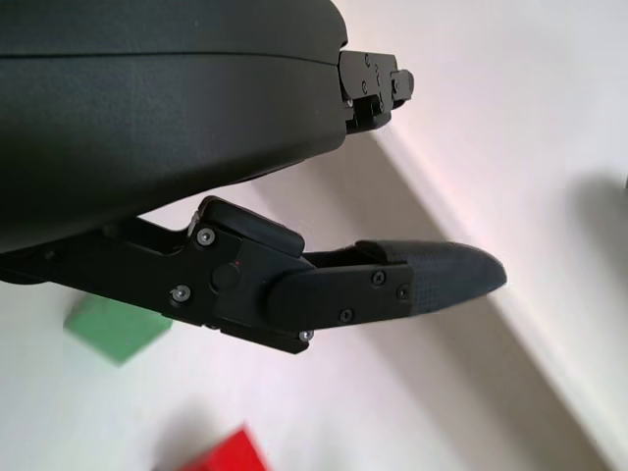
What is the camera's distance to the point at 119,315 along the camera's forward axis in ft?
0.73

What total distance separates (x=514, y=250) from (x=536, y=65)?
0.840ft

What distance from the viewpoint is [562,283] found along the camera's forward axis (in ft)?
1.85

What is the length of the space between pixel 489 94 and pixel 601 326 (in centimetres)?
39.2

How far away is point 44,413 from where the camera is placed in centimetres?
18.8

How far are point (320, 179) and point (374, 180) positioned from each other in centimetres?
7.7

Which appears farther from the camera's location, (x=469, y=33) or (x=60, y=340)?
(x=469, y=33)

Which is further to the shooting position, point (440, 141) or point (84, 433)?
point (440, 141)

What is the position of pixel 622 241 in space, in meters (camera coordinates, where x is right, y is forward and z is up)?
(0.457, 0.563, -0.015)

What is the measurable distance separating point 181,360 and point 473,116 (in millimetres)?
464

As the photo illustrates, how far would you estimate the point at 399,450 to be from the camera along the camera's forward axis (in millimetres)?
455

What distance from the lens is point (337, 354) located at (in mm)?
469

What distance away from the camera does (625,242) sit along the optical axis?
56.4 cm

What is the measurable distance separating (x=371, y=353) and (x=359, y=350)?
0.127 feet

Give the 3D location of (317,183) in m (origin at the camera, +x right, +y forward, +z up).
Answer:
(0.006, 0.556, 0.070)

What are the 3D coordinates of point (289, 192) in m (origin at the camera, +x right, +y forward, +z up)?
(-0.034, 0.565, 0.057)

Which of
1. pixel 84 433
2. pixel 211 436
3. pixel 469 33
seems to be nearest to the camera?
pixel 84 433

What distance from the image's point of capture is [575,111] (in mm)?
530

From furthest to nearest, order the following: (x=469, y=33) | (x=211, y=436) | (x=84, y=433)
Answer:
(x=469, y=33) → (x=211, y=436) → (x=84, y=433)

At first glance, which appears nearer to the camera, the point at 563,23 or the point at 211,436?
the point at 211,436

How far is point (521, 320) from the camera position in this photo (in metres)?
0.58

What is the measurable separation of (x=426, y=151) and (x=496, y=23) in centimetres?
18.8

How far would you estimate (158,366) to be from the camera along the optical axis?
0.26m
